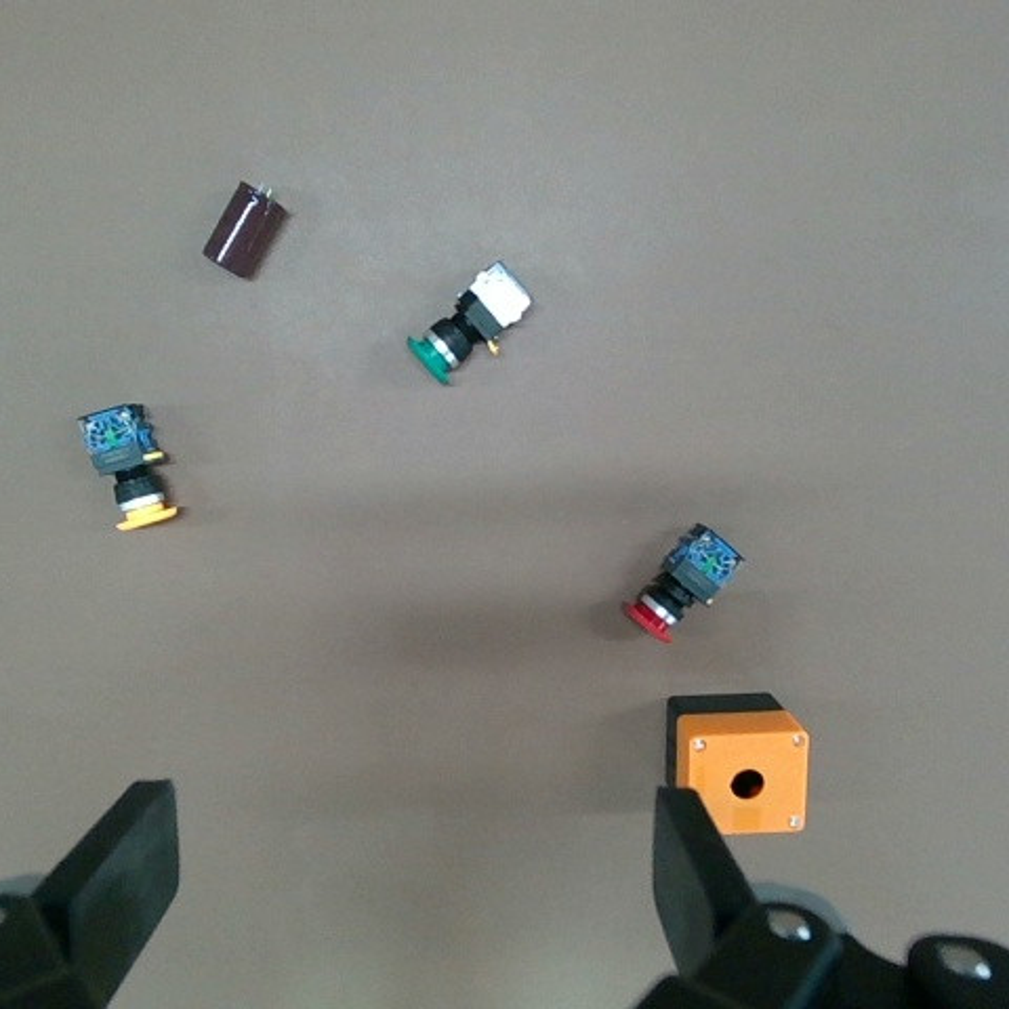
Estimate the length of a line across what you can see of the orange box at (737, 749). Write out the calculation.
Real size ≈ 9.2 cm
Opposite edges: (737, 694), (737, 833)
Size in the image = 833 - 694 = 139 px
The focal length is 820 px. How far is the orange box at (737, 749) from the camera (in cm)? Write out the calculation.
Distance = focal length · real size / size in the image = 820 · 9.2 / 139 = 54.3 cm
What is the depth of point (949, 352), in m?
0.53
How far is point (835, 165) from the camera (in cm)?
51.2
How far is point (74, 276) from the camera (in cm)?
52.3
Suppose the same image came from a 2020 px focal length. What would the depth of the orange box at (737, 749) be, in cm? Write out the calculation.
Distance = focal length · real size / size in the image = 2020 · 9.2 / 139 = 133.7 cm
